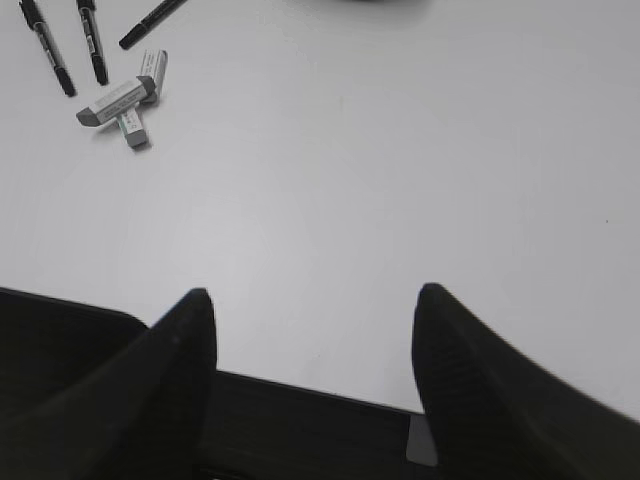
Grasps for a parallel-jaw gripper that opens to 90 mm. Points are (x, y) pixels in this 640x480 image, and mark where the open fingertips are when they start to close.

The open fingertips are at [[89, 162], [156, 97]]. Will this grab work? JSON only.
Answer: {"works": false, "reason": "finger_hits_object"}

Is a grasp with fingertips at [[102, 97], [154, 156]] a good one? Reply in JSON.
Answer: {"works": true}

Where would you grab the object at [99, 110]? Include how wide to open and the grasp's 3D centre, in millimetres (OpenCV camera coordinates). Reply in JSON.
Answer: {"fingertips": [[104, 93], [165, 152]], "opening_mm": 85, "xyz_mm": [-153, -81, 402]}

